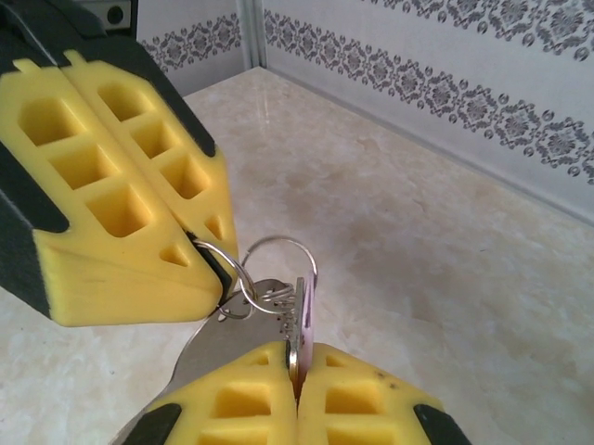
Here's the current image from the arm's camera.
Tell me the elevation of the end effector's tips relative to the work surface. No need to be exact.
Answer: 26 cm
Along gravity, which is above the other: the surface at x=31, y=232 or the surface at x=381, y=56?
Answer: the surface at x=31, y=232
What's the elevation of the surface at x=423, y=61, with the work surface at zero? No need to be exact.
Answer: 11 cm
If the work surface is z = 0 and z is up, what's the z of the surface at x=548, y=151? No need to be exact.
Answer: 5 cm
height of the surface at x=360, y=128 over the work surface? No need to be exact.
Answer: 0 cm
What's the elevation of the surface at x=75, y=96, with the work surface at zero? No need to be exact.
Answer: 32 cm
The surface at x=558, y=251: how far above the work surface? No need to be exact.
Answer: 0 cm
